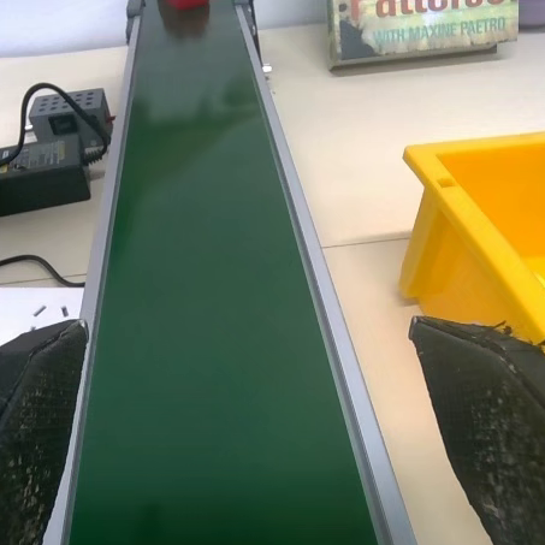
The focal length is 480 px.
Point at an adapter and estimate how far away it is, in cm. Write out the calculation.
Pixel: (47, 177)
Opposite edges: (20, 154), (31, 209)
Size in the image = sqrt((31 - 20)^2 + (209 - 154)^2) = 56 px
True size ≈ 4.2 cm
Depth = focal length * true size / size in the image = 480 * 4.2 / 56 = 36.0 cm
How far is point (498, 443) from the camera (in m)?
0.072
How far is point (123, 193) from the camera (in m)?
0.233
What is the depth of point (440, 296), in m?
0.224
